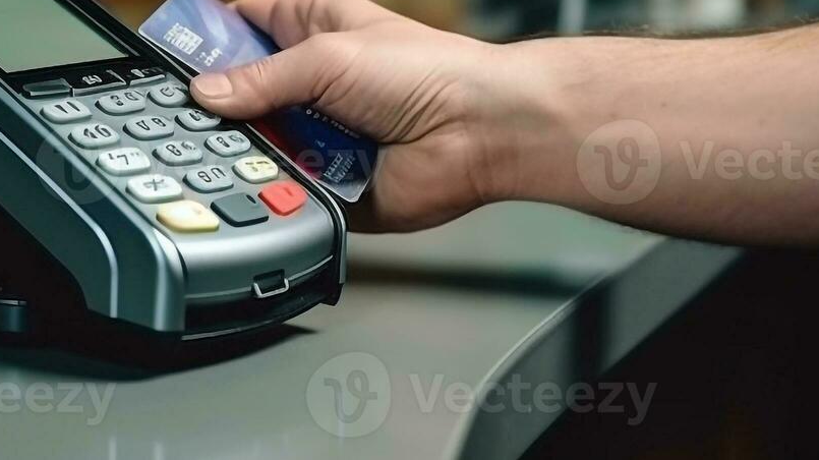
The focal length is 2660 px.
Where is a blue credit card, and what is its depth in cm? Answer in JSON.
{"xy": [282, 128], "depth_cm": 77.9}
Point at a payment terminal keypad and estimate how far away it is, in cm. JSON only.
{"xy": [171, 153], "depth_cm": 71.7}
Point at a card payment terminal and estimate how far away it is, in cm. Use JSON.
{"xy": [15, 158], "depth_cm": 69.5}
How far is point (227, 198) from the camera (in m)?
0.704
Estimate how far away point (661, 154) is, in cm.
78.2
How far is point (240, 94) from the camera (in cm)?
75.5
